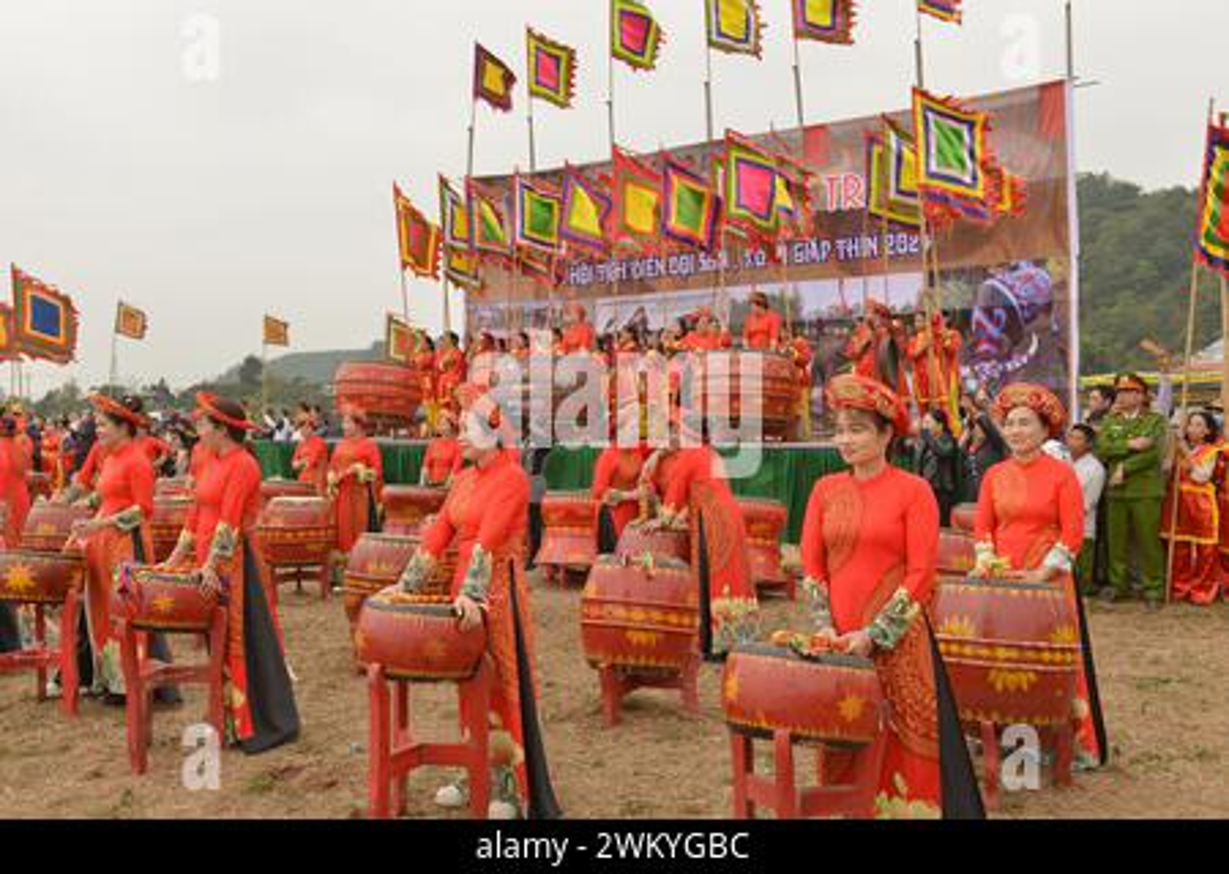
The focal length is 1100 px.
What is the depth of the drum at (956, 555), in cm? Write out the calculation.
Edges: (955, 531), (955, 575)
True size ≈ 24.7 cm
Apparent size = 575 - 531 = 44 px
Depth = focal length × true size / apparent size = 1100 × 24.7 / 44 = 617.5 cm
